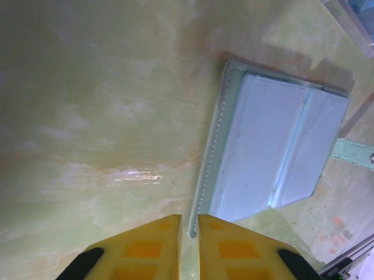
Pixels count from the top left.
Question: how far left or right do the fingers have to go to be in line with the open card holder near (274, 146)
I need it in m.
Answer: Right: 0.056 metres

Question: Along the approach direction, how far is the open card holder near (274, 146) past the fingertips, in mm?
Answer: 63 millimetres

